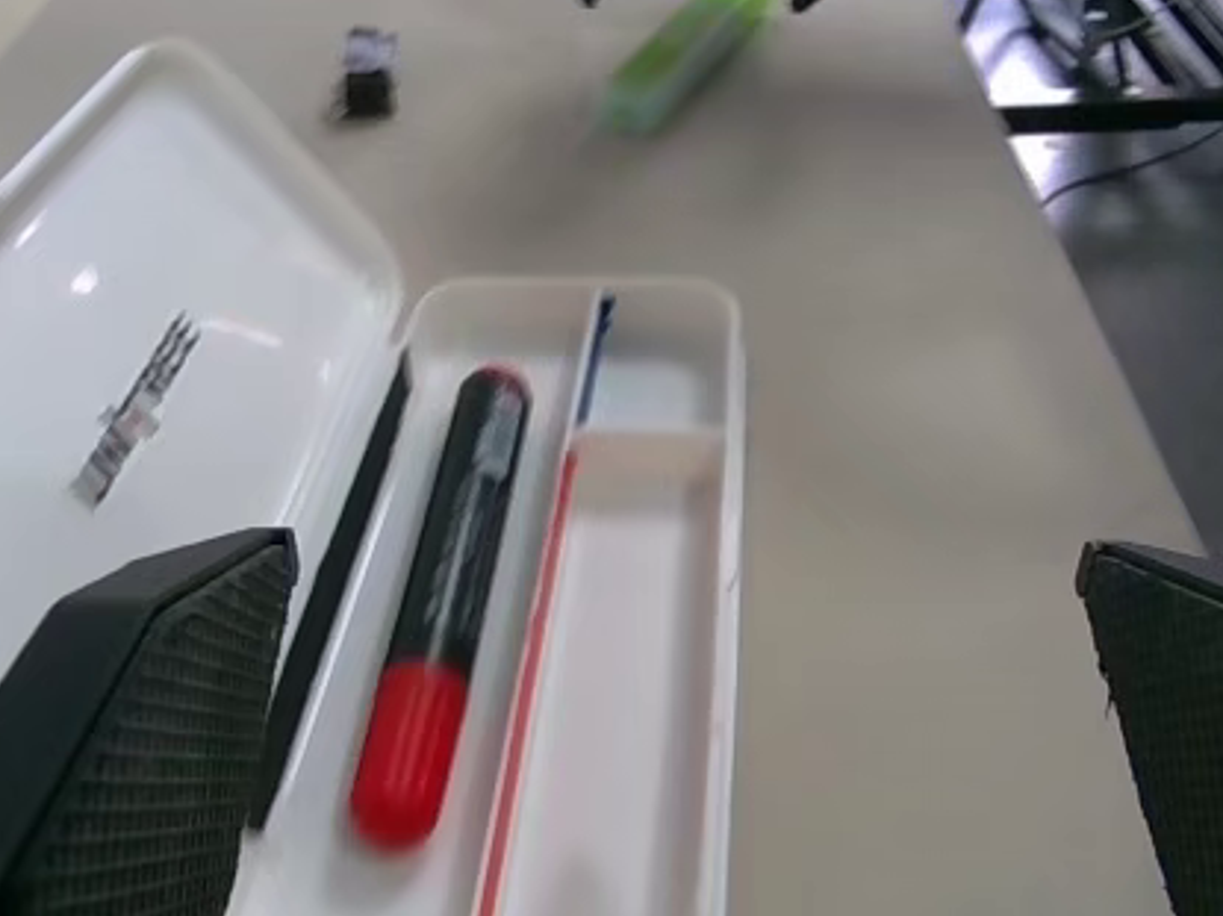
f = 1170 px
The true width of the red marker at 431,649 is 1.7 centimetres.
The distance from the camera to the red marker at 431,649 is 23.2 centimetres.
